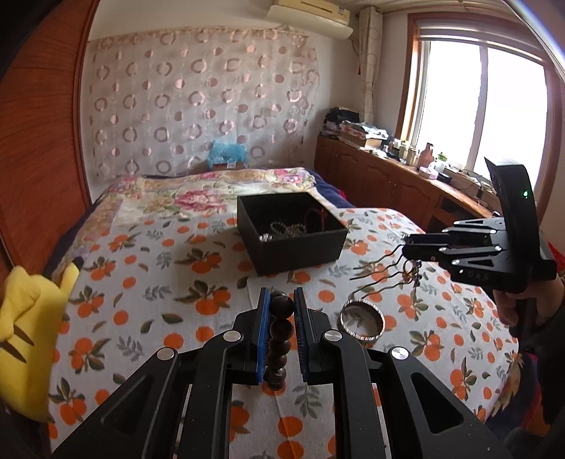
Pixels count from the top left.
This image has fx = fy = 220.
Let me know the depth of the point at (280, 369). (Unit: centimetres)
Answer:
around 12.6 centimetres
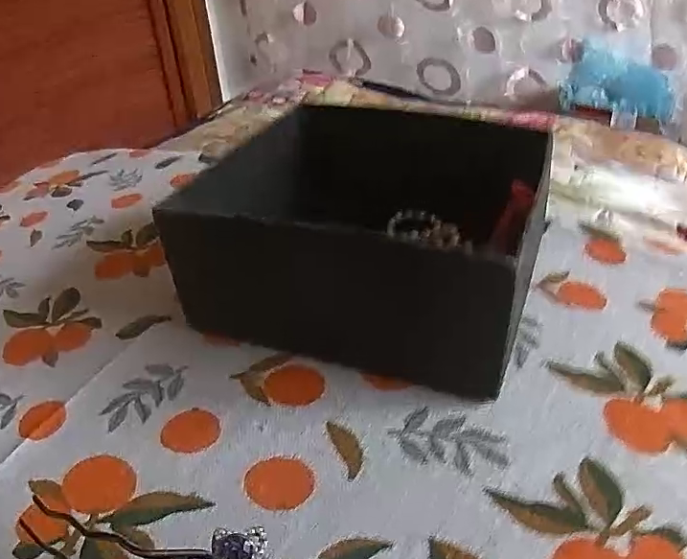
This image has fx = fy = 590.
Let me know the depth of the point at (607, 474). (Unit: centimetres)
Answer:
around 16.8 centimetres
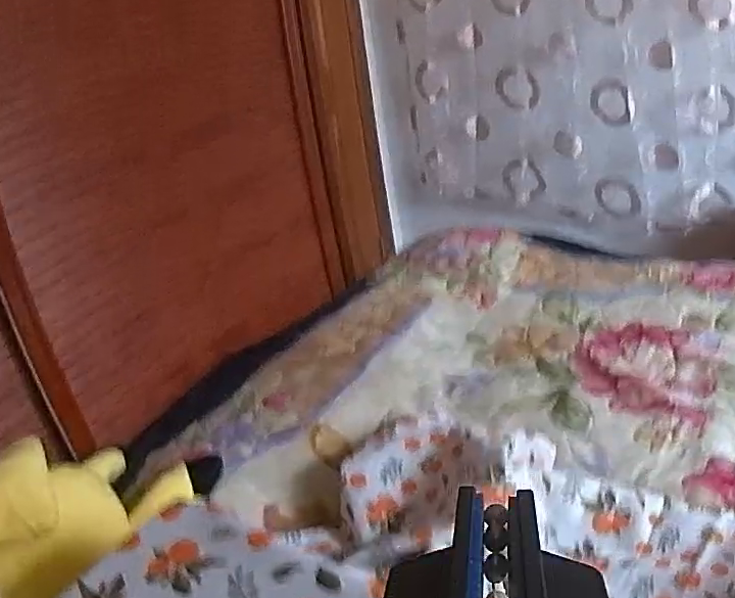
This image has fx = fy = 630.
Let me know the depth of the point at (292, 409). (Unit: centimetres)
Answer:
around 94.5 centimetres
